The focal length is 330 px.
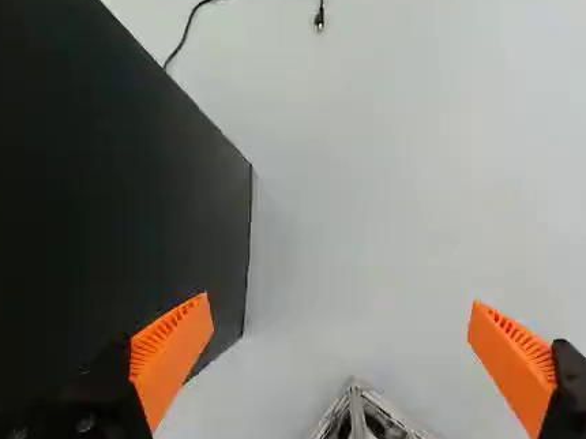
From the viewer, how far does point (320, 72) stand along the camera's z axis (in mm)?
969

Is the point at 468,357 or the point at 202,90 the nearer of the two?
the point at 468,357

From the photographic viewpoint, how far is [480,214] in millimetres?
855

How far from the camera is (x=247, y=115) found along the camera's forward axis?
0.983m

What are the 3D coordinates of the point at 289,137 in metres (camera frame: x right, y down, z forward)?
(-0.003, -0.231, 0.957)

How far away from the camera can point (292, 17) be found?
1002 millimetres

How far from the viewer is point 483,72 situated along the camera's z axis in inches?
35.55

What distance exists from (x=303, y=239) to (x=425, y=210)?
35.3 centimetres

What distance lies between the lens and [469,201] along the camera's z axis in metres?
0.864

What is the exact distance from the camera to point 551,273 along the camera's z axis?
0.808 m

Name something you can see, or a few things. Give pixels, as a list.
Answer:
- cable (319, 19)

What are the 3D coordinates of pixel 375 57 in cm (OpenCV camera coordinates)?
(24.4, -46.9, 95.2)

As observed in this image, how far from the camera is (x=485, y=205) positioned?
2.809 feet

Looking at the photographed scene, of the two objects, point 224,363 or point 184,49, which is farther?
point 184,49

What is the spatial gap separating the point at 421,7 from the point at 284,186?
0.671 m

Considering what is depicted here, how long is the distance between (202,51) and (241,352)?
2.822 ft

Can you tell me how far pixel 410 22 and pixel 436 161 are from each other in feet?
1.391
